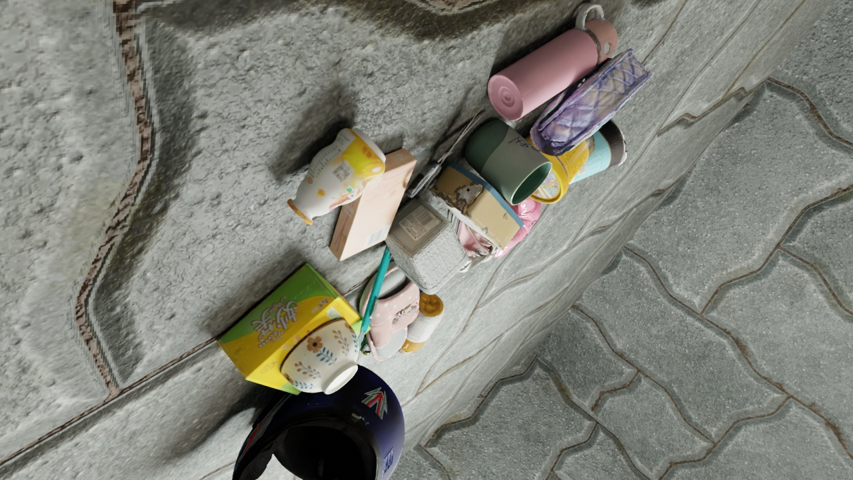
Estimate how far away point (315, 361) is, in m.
0.801
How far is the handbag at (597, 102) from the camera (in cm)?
90.2
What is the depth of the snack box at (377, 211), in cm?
78.7
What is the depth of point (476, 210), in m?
0.886
